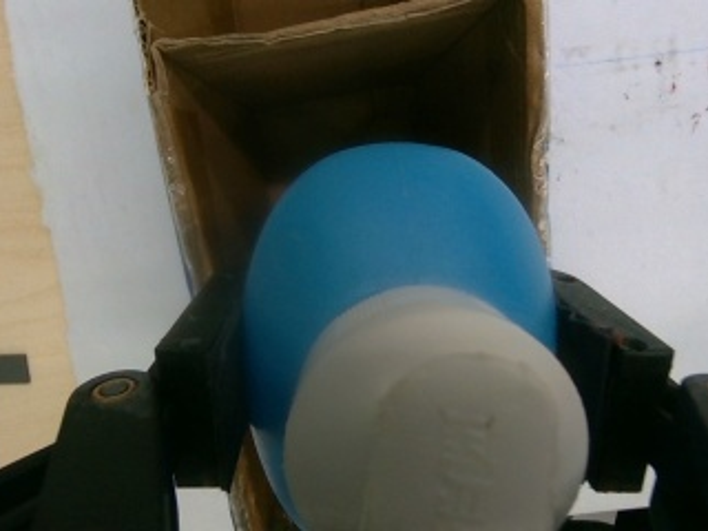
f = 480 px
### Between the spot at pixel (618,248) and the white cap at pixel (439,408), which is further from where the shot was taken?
the spot at pixel (618,248)

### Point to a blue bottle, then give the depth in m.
(394,275), 0.073 m

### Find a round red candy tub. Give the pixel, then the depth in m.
I'd need a view that shows the round red candy tub, and this one doesn't.

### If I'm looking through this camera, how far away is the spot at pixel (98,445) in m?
0.057 m

